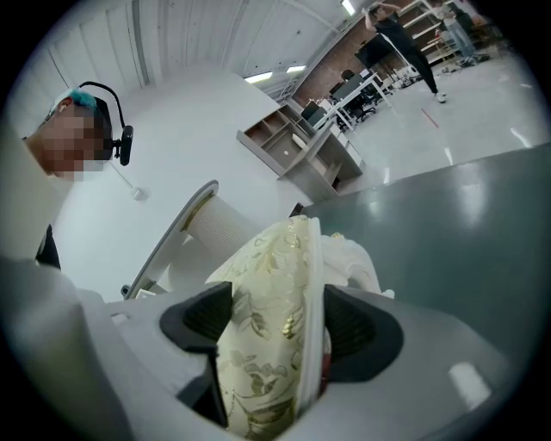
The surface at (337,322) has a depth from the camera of 6.1 centimetres.
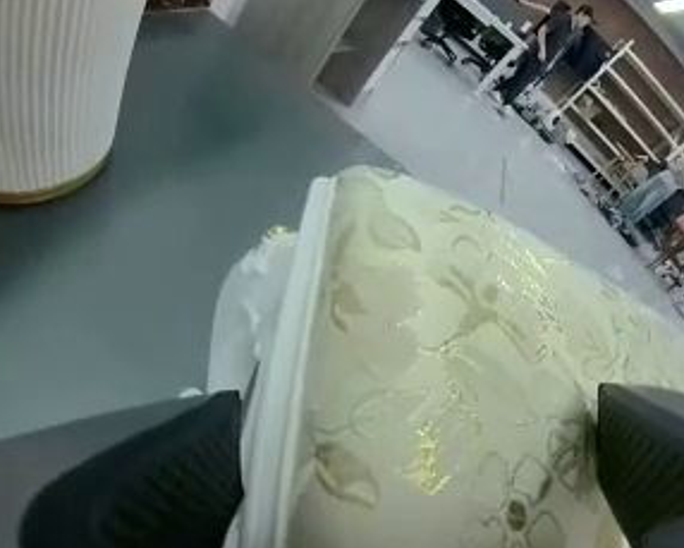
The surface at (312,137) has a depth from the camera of 84.2 centimetres.
